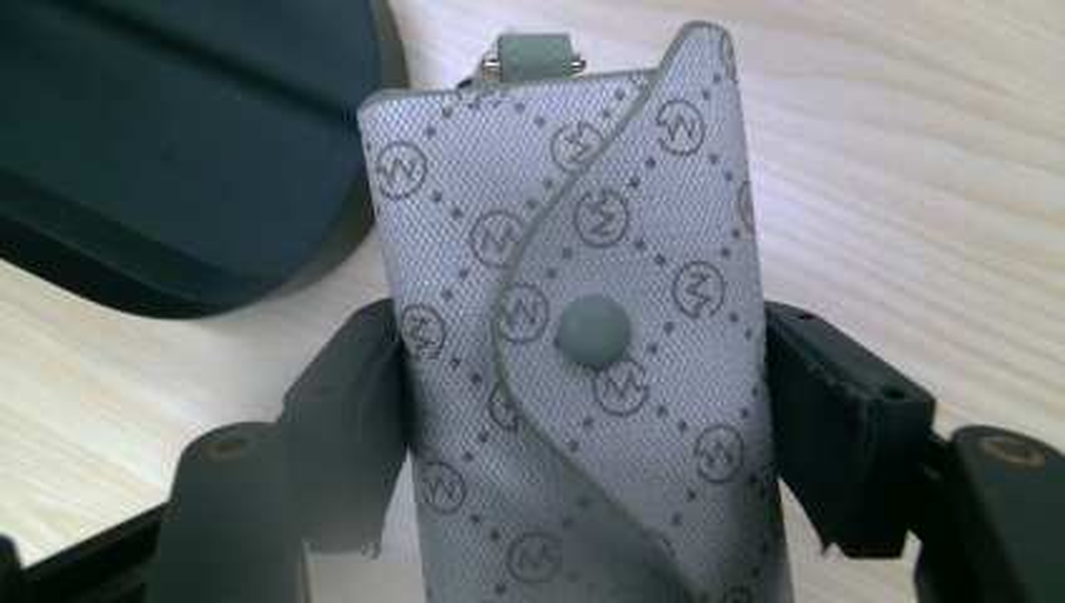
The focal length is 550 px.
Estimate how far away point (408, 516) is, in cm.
21.2
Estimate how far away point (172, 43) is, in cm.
19.7
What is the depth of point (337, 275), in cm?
20.3
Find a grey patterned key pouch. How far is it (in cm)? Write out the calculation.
Position in the image: (561, 184)
Endpoints: (411, 358), (762, 308)
Size in pixels = √((762 - 411)² + (358 - 308)²) = 355 px
True size ≈ 5.3 cm
Depth = focal length × true size / size in pixels = 550 × 5.3 / 355 = 8.2 cm
